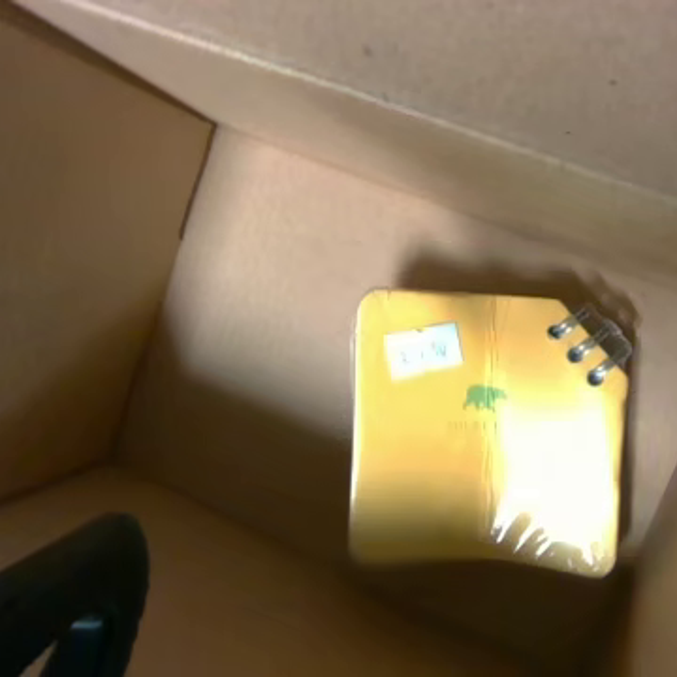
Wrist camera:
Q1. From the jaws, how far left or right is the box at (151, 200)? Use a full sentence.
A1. For the fingers to line up with the box at (151, 200), the hand should shift 84 millimeters to the left.

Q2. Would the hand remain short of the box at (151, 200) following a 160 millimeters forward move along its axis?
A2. no

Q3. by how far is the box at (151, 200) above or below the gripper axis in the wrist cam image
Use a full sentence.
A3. In the gripper's frame, the box at (151, 200) sits relative to its pointing line, up or down, at 30 millimeters up.

